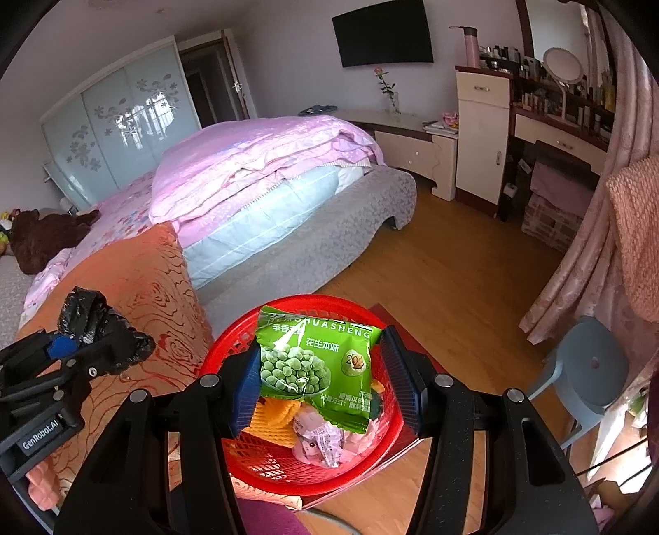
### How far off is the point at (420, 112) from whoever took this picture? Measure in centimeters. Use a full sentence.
The range from the camera to the point at (420, 112) is 146.9 cm.

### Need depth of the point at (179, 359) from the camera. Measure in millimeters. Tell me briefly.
The point at (179, 359) is at a depth of 225 mm.

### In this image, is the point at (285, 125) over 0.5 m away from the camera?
Yes

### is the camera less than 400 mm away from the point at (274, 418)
Yes

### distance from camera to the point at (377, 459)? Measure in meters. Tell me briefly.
The point at (377, 459) is at a depth of 0.148 m.

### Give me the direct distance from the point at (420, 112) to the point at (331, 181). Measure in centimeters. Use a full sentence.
The vector from the point at (420, 112) to the point at (331, 181) has a length of 116.9 cm.

